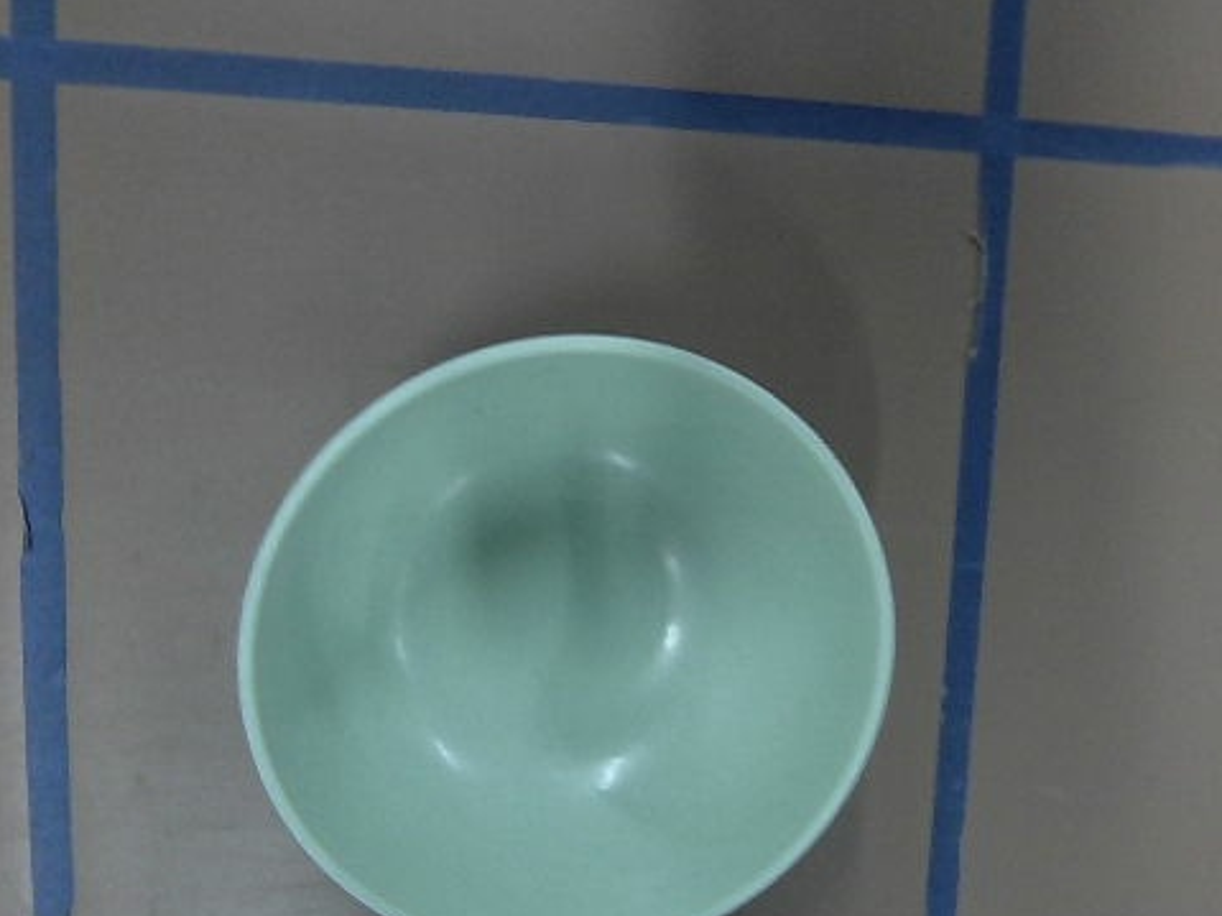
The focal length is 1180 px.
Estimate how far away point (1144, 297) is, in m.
0.331
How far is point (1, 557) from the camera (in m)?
0.293
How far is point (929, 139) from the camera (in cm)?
31.5
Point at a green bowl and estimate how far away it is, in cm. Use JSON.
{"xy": [565, 618], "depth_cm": 30.4}
